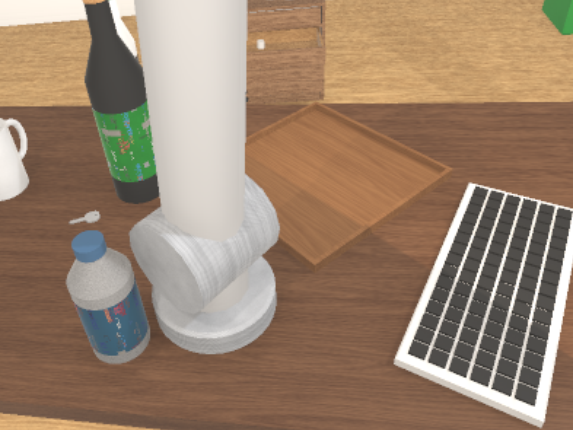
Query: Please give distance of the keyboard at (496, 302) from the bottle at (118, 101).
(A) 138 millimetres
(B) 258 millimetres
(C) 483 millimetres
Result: (C) 483 millimetres
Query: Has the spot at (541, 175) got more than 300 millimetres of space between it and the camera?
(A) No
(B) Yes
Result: (B) Yes
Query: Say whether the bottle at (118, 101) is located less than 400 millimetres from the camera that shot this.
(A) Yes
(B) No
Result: (B) No
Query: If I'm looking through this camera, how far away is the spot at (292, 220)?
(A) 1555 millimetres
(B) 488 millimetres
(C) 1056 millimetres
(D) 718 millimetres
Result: (D) 718 millimetres
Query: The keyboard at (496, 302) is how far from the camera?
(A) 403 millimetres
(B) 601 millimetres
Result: (B) 601 millimetres
